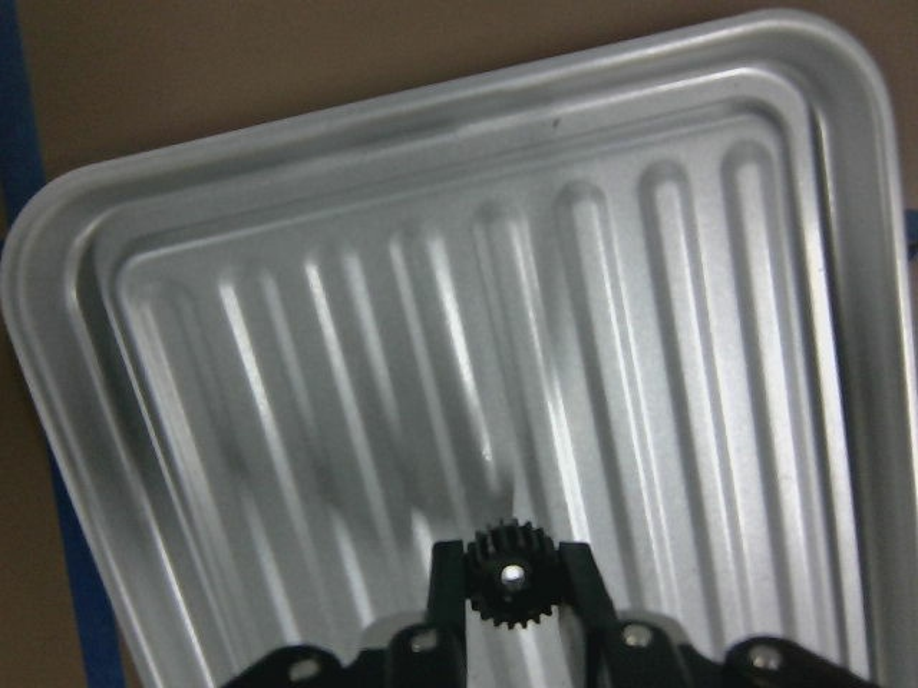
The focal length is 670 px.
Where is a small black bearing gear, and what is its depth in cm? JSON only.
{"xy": [511, 559], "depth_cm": 14.3}
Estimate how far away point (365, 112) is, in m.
0.15
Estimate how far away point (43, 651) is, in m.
0.18
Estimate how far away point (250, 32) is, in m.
0.15
